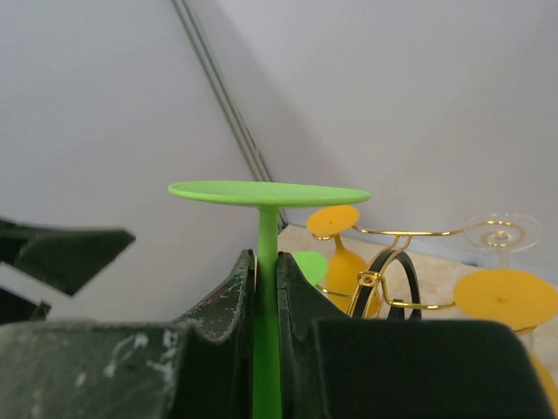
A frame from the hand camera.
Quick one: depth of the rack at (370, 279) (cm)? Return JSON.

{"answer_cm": 31.5}

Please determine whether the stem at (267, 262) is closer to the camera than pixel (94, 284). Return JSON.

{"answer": true}

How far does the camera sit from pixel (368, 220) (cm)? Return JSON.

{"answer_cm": 83.0}

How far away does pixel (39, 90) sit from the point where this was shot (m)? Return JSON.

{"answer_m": 0.640}

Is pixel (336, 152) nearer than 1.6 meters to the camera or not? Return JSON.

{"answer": true}

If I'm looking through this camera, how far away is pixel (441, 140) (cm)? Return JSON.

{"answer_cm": 58.3}

